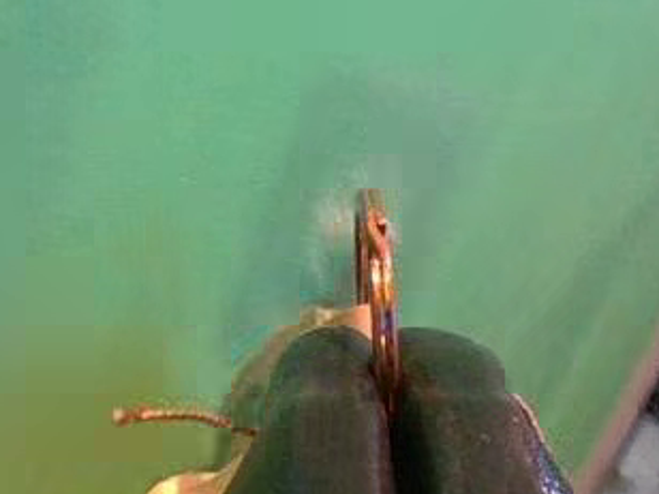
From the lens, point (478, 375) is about 3.2 in away.
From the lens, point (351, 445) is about 2.8 in away.
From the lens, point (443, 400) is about 3.0 in away.
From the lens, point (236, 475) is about 2.9 in away.
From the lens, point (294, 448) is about 2.7 in away.
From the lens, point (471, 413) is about 2.9 in away.
